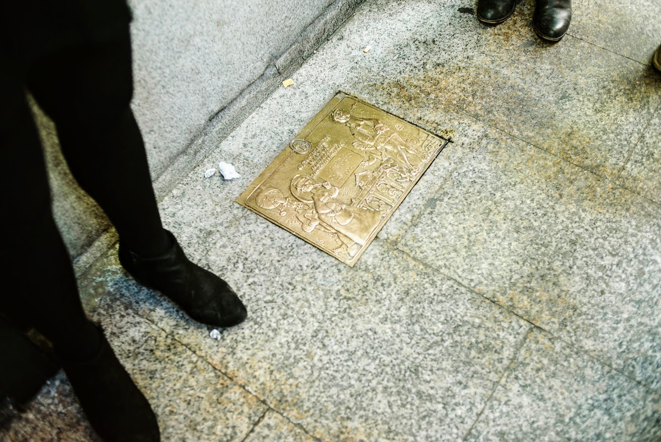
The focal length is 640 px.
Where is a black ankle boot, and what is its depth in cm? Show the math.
Location: (186, 286)
Opposite edges: (120, 248), (244, 318)
Span in the image = sqrt((244 - 120)^2 + (318 - 248)^2) = 142 px
Physical span: about 25.0 cm
Distance from the camera = focal length * physical span / span in the image = 640 * 25.0 / 142 = 112.7 cm
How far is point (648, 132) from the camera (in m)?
1.437
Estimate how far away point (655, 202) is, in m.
1.329
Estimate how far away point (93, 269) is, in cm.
122.7
